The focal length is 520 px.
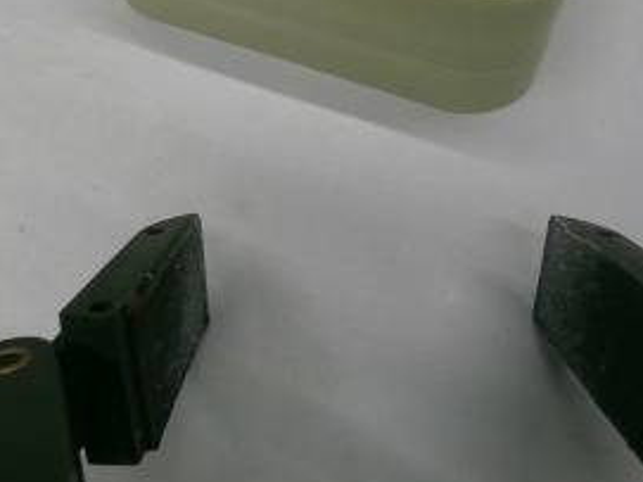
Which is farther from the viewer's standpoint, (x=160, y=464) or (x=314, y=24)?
(x=314, y=24)

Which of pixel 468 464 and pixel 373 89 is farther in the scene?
pixel 373 89

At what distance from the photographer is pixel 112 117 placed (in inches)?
5.10

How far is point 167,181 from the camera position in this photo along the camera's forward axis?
0.12 m

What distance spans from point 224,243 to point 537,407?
71mm

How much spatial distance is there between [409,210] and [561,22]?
0.08 meters

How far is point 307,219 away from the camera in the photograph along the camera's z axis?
0.12 meters

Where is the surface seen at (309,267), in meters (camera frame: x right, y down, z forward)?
(-0.002, 0.005, 0.110)

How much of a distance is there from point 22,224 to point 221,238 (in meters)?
0.04

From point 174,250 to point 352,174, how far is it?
0.05 metres

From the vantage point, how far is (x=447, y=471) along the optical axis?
9.1 cm

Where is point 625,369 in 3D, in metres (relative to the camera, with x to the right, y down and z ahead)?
(0.041, 0.017, 0.069)

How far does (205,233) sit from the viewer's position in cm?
11.5

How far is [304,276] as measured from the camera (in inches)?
4.28

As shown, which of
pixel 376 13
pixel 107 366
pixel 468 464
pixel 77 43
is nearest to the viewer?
pixel 107 366

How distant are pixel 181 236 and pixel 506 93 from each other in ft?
0.28

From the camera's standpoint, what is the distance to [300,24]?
0.411 ft

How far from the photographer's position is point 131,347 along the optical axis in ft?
0.21

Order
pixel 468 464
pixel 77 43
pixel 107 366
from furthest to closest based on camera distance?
pixel 77 43, pixel 468 464, pixel 107 366

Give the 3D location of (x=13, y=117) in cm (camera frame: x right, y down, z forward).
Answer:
(-7.8, -3.1, 13.0)

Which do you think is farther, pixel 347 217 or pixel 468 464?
pixel 347 217

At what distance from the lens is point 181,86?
0.13m

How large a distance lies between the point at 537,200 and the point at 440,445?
0.194 ft
